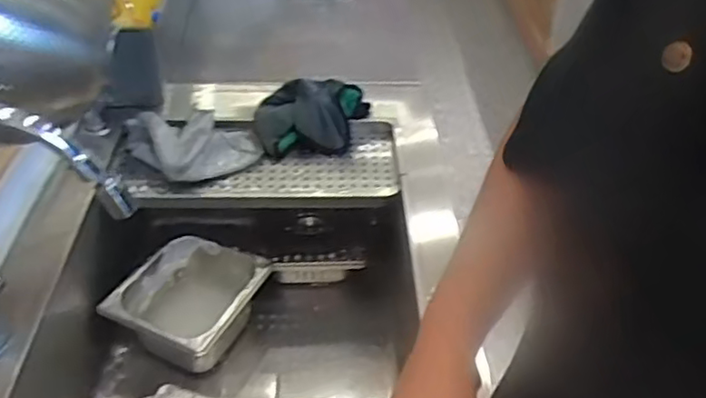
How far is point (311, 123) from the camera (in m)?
0.92
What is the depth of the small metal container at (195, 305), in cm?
87.1
